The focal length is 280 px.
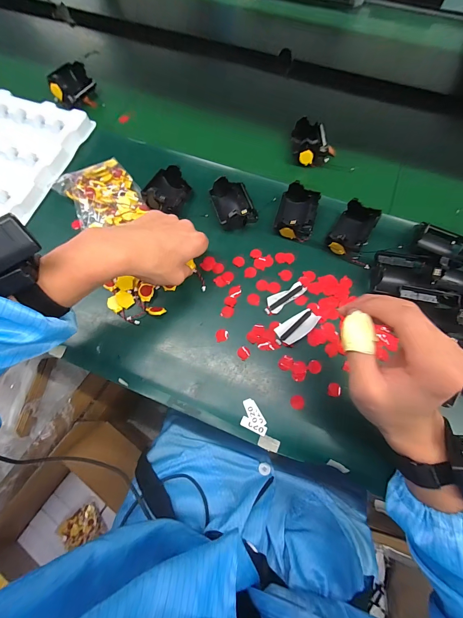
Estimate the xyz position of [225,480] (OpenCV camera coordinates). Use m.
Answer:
(-0.010, 0.274, 0.455)

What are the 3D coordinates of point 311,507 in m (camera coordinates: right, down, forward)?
(0.125, 0.313, 0.449)

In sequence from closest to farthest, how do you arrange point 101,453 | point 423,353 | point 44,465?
point 423,353 → point 44,465 → point 101,453

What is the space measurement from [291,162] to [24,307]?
0.434 m

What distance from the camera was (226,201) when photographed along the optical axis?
422 mm

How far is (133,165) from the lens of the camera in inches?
17.87

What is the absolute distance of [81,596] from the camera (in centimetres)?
21.7

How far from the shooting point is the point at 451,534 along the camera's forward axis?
0.750ft

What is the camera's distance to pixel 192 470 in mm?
458

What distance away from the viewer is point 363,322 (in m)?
0.229

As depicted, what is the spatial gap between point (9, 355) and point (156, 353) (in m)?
0.149

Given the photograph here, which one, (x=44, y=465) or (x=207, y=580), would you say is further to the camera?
(x=44, y=465)

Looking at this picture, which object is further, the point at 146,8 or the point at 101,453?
the point at 146,8

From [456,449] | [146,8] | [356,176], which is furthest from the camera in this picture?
[146,8]

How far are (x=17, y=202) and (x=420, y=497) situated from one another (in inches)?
23.67

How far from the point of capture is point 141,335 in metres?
0.365

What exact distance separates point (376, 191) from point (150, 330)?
40.9 cm

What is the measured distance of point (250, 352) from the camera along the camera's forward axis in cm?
35.7

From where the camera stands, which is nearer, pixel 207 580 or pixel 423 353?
pixel 423 353

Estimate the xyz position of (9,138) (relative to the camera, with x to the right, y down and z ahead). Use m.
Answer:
(-0.357, -0.273, 0.457)

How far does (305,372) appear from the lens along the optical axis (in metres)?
0.347

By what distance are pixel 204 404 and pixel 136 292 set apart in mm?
170

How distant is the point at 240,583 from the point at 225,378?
21.7 centimetres
